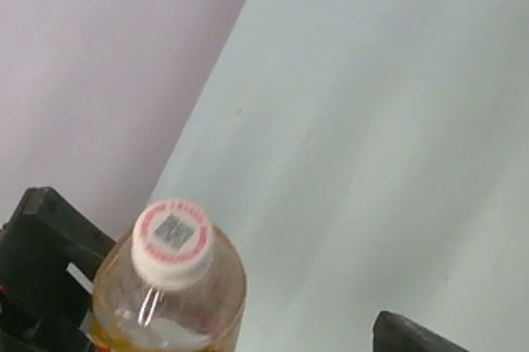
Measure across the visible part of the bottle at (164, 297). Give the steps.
Actual size ~ 7.1 cm
Opposite edges: (106, 261), (235, 341)
Size in the image = sqrt((235 - 106)**2 + (341 - 261)**2) = 152 px
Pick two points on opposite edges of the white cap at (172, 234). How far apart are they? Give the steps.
Actual size ~ 3.8 cm
Opposite edges: (172, 200), (172, 290)
Size in the image = 290 - 200 = 90 px
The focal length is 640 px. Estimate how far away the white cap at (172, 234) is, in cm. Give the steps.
Depth = focal length * actual size / size in the image = 640 * 3.8 / 90 = 27.0 cm
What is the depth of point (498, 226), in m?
0.49
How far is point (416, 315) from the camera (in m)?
0.52
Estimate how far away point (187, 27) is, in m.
0.89
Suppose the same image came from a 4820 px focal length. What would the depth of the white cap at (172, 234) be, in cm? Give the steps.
Depth = focal length * actual size / size in the image = 4820 * 3.8 / 90 = 203.5 cm
